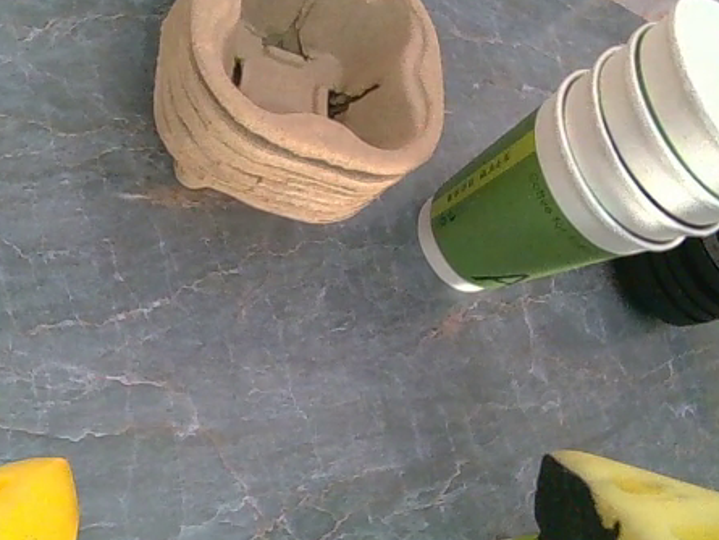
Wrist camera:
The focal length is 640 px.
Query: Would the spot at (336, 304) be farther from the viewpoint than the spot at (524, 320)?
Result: No.
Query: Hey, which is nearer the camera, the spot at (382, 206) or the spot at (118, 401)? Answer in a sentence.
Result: Between the spot at (382, 206) and the spot at (118, 401), the one that comes first in depth is the spot at (118, 401).
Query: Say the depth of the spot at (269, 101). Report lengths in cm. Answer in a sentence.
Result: The spot at (269, 101) is at a depth of 26.4 cm.
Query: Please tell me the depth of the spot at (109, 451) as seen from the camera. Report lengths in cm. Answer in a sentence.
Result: The distance between the camera and the spot at (109, 451) comes out to 23.2 cm.
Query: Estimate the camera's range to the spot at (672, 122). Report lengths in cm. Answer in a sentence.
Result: Seen from the camera, the spot at (672, 122) lies at a depth of 23.6 cm.
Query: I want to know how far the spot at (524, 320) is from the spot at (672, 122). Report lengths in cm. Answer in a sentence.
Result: distance from the spot at (524, 320) to the spot at (672, 122) is roughly 17.3 cm
